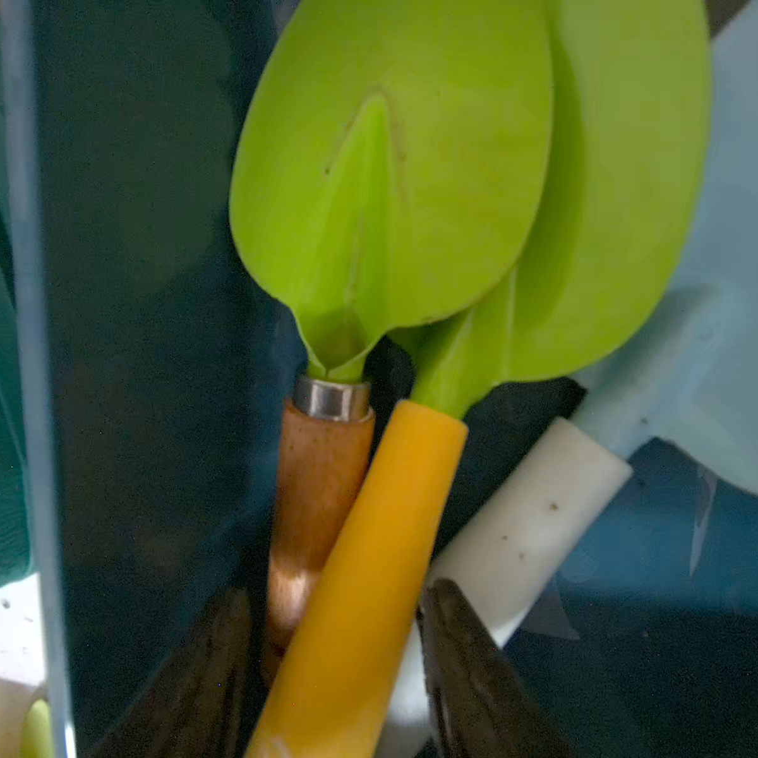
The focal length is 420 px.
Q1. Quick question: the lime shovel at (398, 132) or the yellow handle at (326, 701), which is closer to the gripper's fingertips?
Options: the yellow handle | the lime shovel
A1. the yellow handle

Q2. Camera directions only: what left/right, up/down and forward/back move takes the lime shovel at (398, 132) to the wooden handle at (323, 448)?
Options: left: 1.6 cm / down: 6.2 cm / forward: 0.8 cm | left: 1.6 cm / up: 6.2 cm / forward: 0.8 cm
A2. left: 1.6 cm / down: 6.2 cm / forward: 0.8 cm

